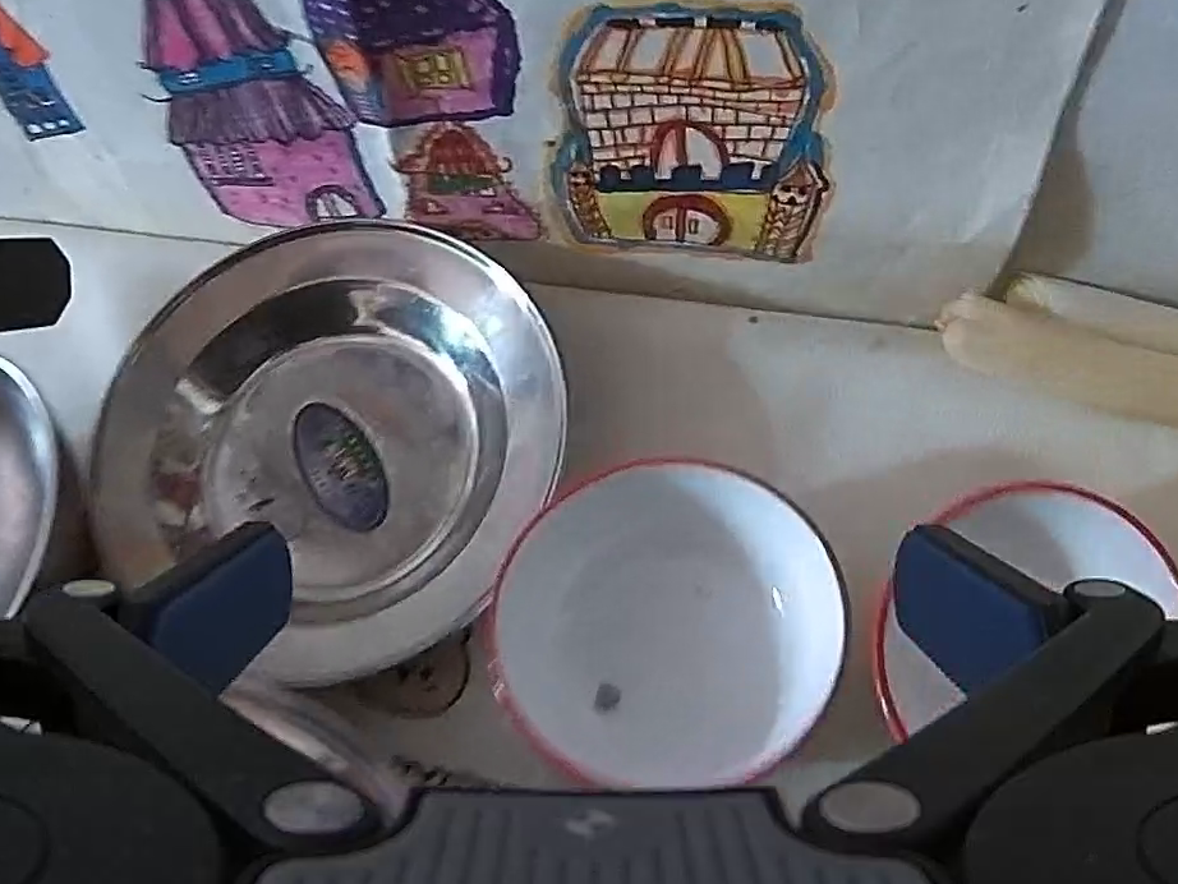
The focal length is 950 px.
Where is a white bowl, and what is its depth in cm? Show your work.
Location: (668, 644)
Edge pixels: (483, 625), (850, 625)
Size in the image = 850 - 483 = 367 px
Actual size: about 8.9 cm
Depth = focal length * actual size / size in the image = 950 * 8.9 / 367 = 23.0 cm
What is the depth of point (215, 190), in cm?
32.4
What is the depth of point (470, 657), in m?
0.251
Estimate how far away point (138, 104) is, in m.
0.291
